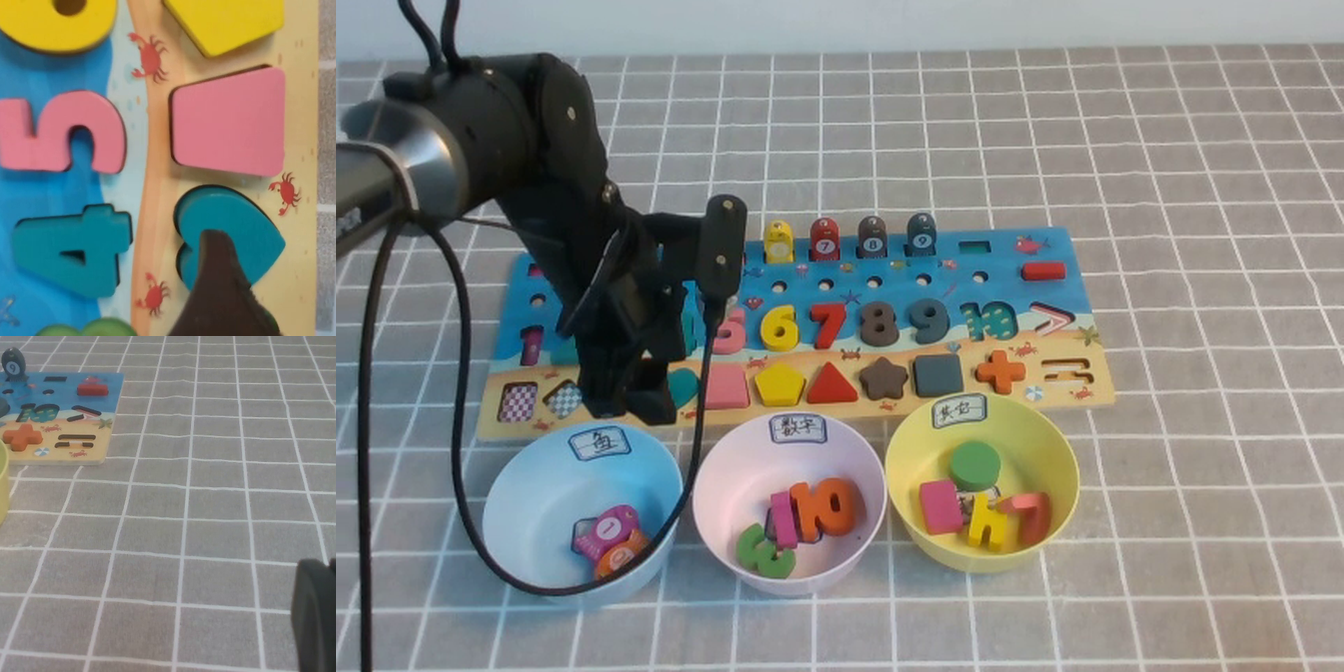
Input: How much is the distance from the point at x=145, y=236 to the pink trapezoid at x=227, y=119? Measure in millimeters. Roughly is fine. Number only.
Output: 47
Input: What's the depth of the point at x=177, y=209 in this frame? Measure in millimeters. Roughly is fine. Number only.
Output: 139
Input: distance camera the point at x=254, y=256
Measure in millimeters. Roughly is fine. Number only.
Output: 138
